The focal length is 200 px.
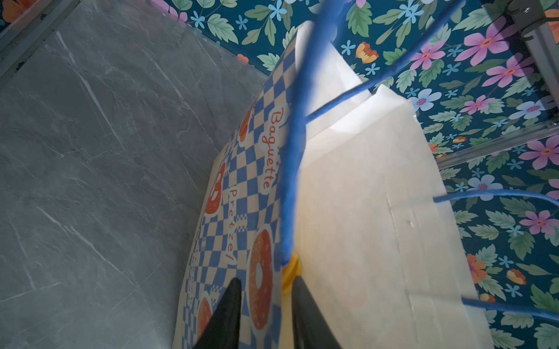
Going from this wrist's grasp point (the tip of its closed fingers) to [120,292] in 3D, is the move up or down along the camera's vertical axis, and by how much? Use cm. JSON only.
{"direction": "down", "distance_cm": 8.8}

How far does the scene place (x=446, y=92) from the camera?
54.6 centimetres

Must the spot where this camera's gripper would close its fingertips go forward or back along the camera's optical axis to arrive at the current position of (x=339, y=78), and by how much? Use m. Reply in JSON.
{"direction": "forward", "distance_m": 0.066}

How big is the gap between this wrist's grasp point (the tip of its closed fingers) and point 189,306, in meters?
0.17

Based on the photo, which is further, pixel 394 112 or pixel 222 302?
pixel 394 112

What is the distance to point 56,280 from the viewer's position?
22.1 centimetres

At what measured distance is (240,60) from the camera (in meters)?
0.50

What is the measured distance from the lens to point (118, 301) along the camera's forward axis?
9.51 inches

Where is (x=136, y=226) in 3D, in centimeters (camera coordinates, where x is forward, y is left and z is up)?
(27.5, 18.9, -6.8)

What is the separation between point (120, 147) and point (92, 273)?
0.17m

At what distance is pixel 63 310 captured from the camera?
0.22m

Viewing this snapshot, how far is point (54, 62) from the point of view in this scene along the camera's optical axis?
0.948 feet

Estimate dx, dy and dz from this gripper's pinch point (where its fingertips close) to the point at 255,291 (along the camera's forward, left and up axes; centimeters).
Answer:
(0.0, 0.6, -0.2)

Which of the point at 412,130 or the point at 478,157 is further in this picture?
the point at 478,157

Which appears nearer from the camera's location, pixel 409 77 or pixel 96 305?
pixel 96 305

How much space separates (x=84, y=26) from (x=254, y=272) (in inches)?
18.70

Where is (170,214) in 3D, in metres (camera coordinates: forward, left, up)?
(0.302, 0.155, -0.057)

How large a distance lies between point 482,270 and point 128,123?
3.515 ft

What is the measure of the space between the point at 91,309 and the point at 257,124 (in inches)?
11.25

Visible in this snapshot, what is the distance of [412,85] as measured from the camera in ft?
1.77

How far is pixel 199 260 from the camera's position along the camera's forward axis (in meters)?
0.20

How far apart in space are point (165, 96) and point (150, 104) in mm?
33

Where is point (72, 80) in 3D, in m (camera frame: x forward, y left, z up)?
(0.293, 0.300, 0.136)

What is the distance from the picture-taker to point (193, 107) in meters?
0.38

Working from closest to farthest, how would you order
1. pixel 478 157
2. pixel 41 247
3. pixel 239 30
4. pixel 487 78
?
pixel 41 247
pixel 239 30
pixel 487 78
pixel 478 157

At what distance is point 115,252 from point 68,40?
0.33 m

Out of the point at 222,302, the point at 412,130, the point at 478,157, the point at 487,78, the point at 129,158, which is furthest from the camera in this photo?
the point at 478,157
